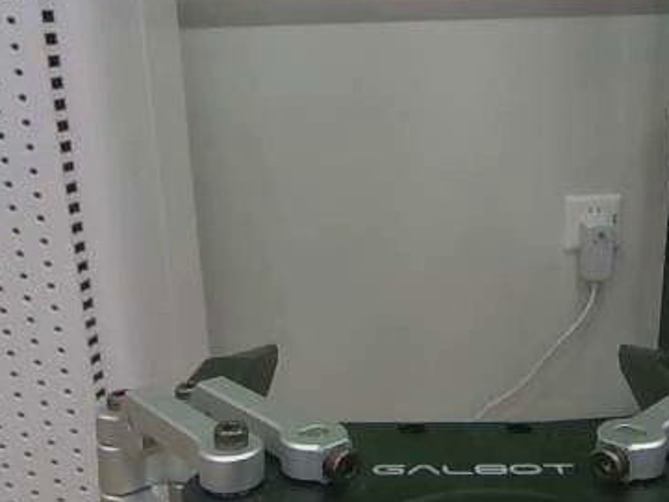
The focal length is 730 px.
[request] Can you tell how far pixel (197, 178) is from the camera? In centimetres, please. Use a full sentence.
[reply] The estimated depth of pixel (197, 178) from the camera is 102 centimetres.
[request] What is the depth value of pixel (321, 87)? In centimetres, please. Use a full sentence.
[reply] The z-distance from the camera to pixel (321, 87) is 98 centimetres.
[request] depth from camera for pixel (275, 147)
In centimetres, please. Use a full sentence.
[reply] From the lens, pixel (275, 147) is about 101 centimetres away.
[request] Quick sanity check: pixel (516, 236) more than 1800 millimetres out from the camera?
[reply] no
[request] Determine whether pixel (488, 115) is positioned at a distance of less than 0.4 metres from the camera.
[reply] no
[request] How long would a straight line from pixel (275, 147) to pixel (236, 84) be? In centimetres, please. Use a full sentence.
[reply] A string stretched from pixel (275, 147) to pixel (236, 84) would measure 10 centimetres.
